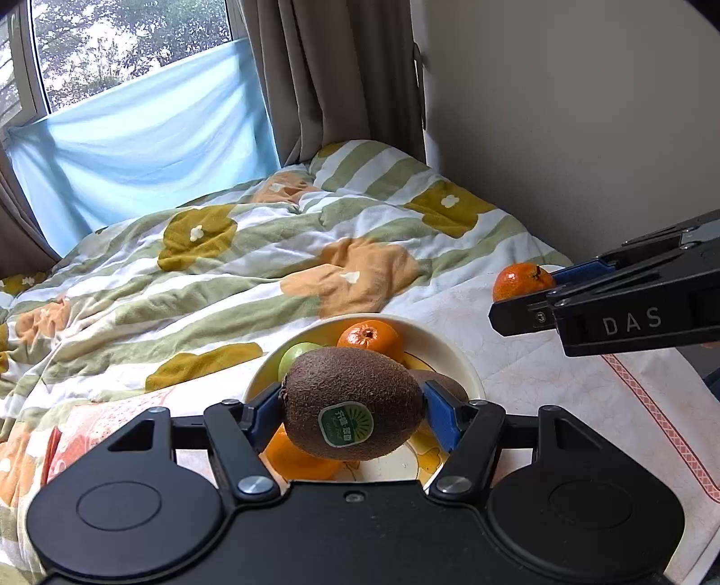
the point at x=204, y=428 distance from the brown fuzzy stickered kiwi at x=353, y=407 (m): 0.053
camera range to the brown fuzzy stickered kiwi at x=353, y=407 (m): 0.119
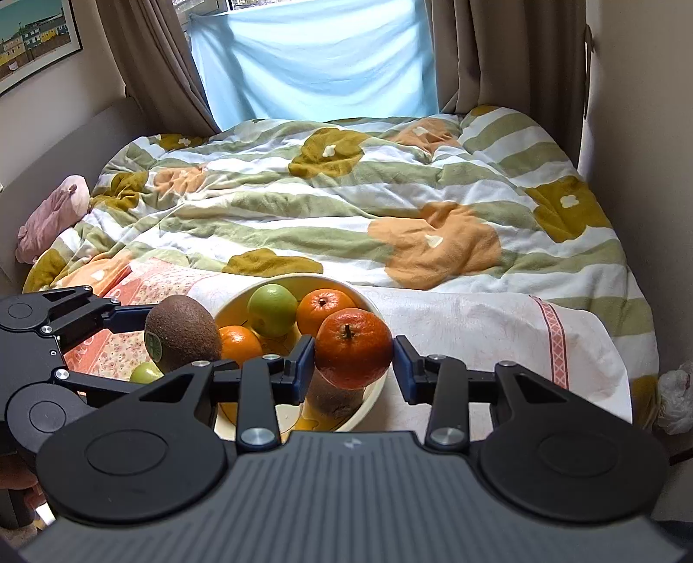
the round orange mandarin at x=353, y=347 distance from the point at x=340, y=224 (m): 0.619
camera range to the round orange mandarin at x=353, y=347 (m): 0.124
